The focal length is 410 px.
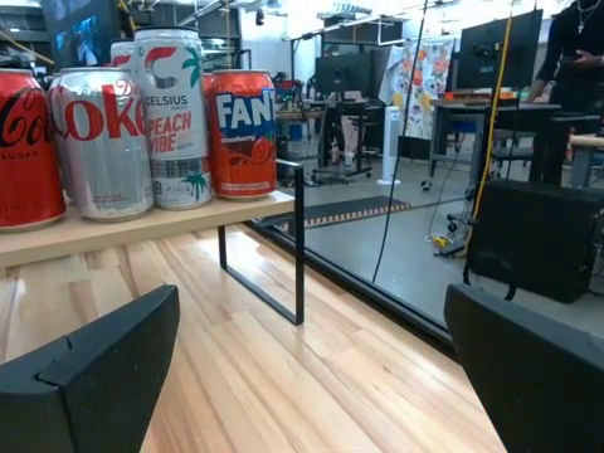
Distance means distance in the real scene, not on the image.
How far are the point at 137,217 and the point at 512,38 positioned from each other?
265.0cm

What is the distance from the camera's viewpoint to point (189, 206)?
37.2 centimetres

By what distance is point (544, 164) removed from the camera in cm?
259.9

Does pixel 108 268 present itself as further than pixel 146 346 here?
Yes

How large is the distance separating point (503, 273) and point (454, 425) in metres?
2.161

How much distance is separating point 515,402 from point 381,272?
2499 millimetres

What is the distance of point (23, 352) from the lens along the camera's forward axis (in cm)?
38.4

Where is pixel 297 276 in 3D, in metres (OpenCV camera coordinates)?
(-0.006, 0.055, 0.450)

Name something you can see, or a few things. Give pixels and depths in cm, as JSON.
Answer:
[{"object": "Fanta can", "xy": [242, 132], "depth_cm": 37.7}]

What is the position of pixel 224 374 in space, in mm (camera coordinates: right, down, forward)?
(-72, 136, 368)

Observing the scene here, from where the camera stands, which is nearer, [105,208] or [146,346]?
[146,346]

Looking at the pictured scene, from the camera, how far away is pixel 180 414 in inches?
12.52

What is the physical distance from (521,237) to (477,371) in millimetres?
2321

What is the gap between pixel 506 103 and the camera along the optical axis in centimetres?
250.8

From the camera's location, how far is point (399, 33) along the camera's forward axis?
5057 millimetres

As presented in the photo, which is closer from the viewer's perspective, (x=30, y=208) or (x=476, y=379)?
(x=476, y=379)

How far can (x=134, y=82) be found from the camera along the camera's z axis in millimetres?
326

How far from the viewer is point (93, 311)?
46.4 centimetres
